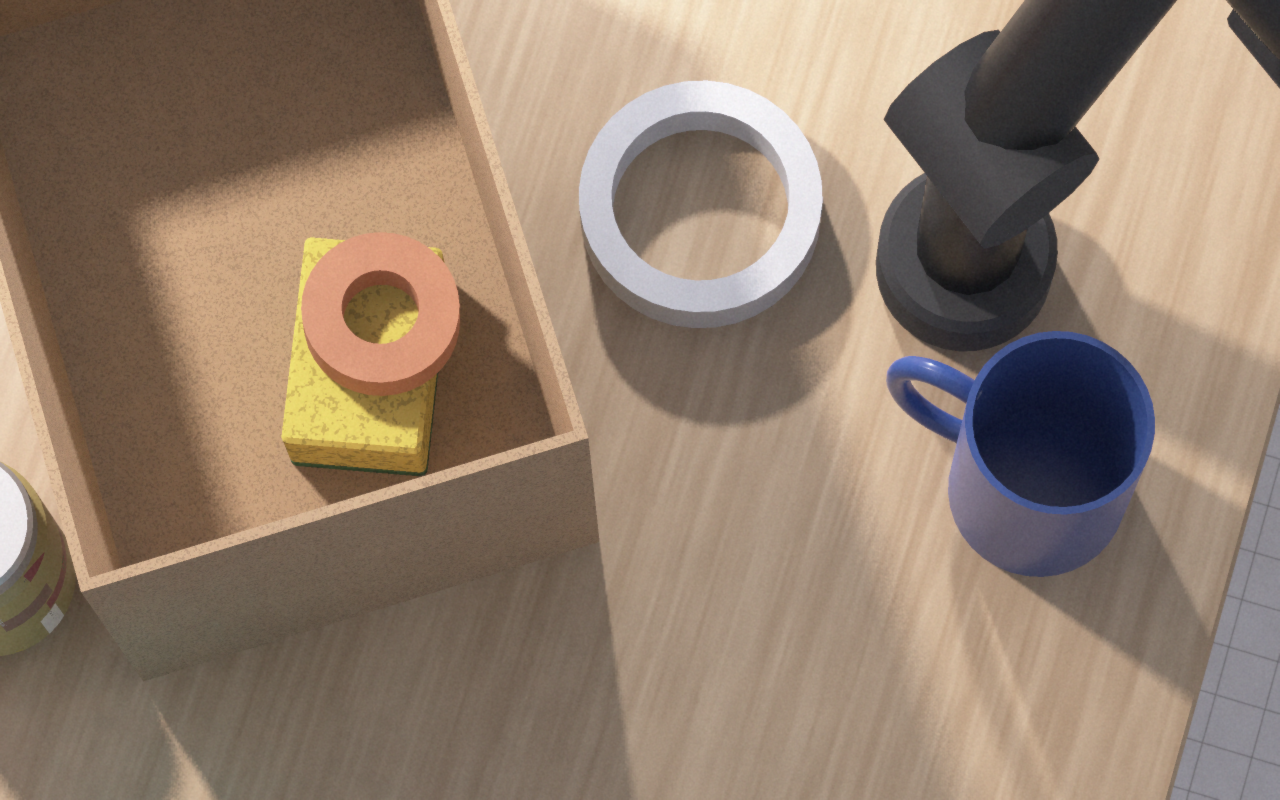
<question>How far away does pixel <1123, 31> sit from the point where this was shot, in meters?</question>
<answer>1.42</answer>
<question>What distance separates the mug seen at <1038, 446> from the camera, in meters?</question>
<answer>1.65</answer>
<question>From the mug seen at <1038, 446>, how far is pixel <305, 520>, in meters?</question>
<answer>0.34</answer>
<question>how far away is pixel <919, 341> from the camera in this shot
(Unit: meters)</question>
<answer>1.67</answer>
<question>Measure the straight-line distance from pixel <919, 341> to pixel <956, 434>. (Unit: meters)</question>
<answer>0.06</answer>
